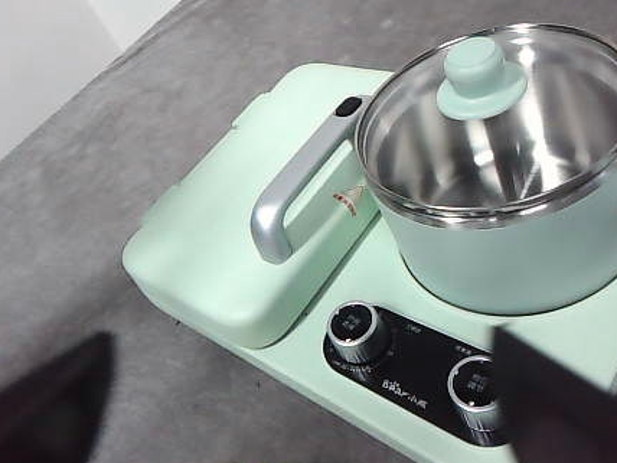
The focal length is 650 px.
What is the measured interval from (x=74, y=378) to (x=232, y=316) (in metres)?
0.325

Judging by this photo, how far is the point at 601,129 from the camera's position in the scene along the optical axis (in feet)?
1.086

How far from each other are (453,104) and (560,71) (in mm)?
69

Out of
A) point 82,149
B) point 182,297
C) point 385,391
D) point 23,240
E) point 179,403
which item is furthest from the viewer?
point 82,149

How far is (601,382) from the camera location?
342 millimetres

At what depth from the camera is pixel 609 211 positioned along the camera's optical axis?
333 millimetres

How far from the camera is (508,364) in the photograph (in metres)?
0.110

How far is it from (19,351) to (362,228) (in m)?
0.365

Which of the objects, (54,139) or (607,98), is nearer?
(607,98)

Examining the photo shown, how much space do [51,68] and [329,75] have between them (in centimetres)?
118.5

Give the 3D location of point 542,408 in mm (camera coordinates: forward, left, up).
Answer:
(99, -35, -26)

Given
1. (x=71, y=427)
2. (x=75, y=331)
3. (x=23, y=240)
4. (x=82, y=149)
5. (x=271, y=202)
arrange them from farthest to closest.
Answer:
(x=82, y=149)
(x=23, y=240)
(x=75, y=331)
(x=271, y=202)
(x=71, y=427)

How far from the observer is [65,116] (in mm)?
918

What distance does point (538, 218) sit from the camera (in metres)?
0.323

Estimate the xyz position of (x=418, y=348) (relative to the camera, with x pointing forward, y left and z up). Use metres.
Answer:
(0.391, -0.065, -0.069)

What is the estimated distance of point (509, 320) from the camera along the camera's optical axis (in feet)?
1.255

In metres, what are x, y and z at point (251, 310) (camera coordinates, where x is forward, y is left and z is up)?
(0.424, 0.037, -0.051)

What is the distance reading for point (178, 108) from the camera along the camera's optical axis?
0.808m

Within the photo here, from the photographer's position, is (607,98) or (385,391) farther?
(385,391)

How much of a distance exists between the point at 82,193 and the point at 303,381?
458 millimetres

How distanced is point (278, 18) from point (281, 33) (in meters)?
0.045

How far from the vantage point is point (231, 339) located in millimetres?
441

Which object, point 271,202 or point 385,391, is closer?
point 385,391
